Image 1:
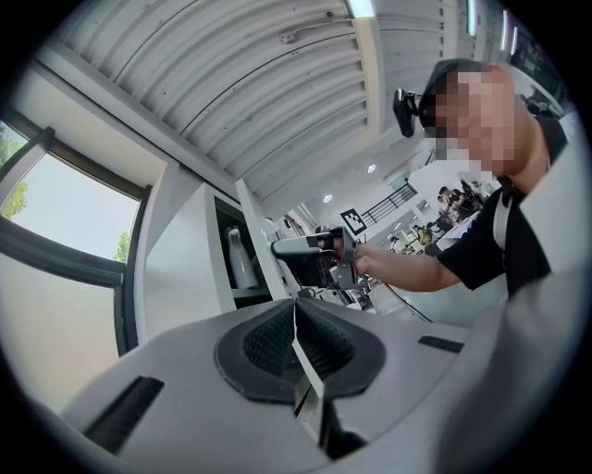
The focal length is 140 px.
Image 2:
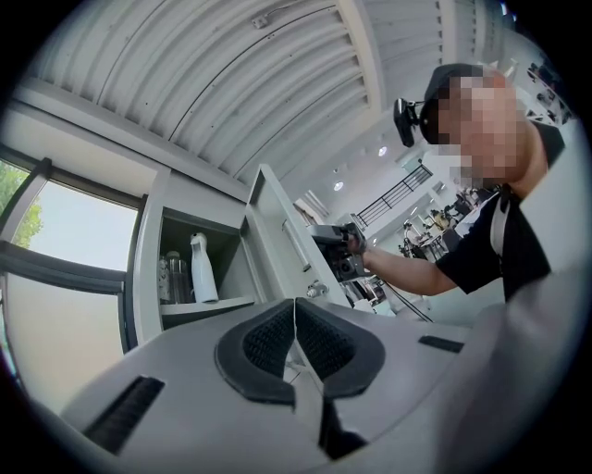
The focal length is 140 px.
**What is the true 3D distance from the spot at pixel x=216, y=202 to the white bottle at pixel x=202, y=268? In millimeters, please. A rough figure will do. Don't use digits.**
One thousand fifty-nine millimetres.

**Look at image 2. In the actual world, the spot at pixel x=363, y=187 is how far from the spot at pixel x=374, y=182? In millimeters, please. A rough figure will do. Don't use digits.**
Five hundred twenty-eight millimetres.

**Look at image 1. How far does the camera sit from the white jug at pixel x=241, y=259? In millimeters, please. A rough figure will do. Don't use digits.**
Three hundred sixty-one millimetres.

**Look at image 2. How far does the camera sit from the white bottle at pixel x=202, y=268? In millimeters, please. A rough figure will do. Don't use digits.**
Three hundred fifteen millimetres.

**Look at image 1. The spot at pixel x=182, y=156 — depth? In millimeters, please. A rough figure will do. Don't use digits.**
Eight hundred twenty-two millimetres.

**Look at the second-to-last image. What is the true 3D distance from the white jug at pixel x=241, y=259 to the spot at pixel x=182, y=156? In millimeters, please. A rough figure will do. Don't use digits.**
One thousand eighty-nine millimetres.

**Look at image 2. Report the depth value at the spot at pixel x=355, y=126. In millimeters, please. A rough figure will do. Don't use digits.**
One thousand three hundred twenty millimetres.

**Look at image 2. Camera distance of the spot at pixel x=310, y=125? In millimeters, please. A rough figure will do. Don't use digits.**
One thousand two hundred seventy millimetres.

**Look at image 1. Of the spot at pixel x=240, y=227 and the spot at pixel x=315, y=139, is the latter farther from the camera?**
Yes.

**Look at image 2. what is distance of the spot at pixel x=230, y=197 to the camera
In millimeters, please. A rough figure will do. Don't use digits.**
One thousand four hundred two millimetres.

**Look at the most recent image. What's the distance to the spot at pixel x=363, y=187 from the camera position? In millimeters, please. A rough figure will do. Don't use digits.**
Six thousand one hundred twenty-six millimetres.

